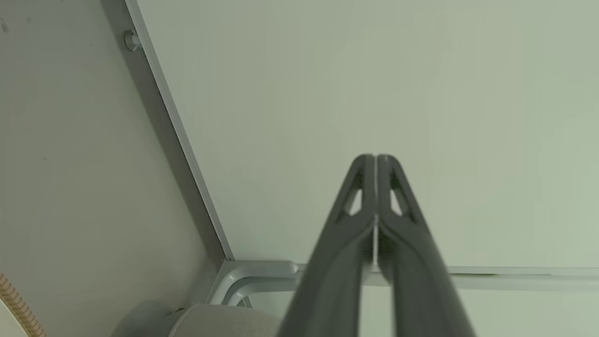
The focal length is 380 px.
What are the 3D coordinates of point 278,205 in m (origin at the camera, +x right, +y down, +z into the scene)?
(-0.043, 0.079, 0.847)

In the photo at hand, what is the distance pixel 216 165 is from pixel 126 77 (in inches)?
9.17

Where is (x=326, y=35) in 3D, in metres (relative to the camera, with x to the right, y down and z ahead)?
(0.044, -0.216, 0.605)

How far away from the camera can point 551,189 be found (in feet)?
2.13

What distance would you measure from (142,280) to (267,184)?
0.30 meters

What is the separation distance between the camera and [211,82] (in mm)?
708

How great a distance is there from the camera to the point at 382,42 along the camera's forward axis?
0.59 meters

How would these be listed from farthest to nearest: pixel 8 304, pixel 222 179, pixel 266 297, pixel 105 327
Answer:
pixel 266 297 > pixel 222 179 > pixel 105 327 > pixel 8 304

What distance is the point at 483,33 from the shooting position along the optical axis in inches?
20.87

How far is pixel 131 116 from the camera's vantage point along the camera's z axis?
761 millimetres

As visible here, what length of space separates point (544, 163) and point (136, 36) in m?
0.77

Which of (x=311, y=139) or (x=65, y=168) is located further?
(x=311, y=139)

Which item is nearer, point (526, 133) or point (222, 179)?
point (526, 133)

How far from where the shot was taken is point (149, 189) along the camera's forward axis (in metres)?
0.81

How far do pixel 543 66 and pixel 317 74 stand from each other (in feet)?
1.20

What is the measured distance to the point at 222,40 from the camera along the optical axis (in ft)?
2.15

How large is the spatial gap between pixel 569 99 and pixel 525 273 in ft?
1.46

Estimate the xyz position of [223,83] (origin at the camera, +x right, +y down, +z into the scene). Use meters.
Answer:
(-0.135, -0.153, 0.702)

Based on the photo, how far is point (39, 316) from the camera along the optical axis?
23.25 inches

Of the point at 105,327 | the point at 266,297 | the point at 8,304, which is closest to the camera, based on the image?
the point at 8,304

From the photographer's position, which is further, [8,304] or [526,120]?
[526,120]

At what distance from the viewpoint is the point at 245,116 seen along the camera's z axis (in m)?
0.73

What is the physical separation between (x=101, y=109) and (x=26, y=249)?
0.25 metres
